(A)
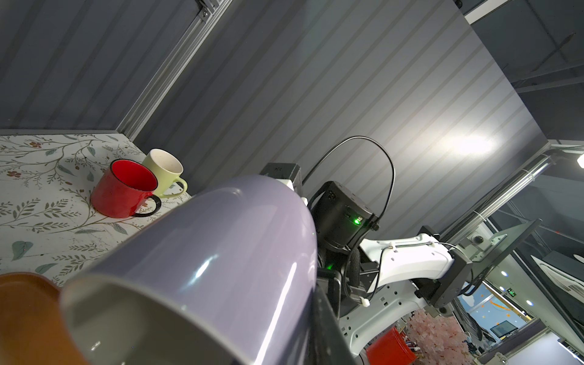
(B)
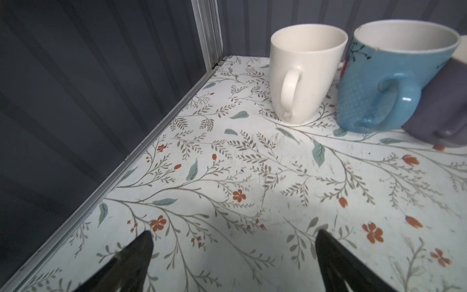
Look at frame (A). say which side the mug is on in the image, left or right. left
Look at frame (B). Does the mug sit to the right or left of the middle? right
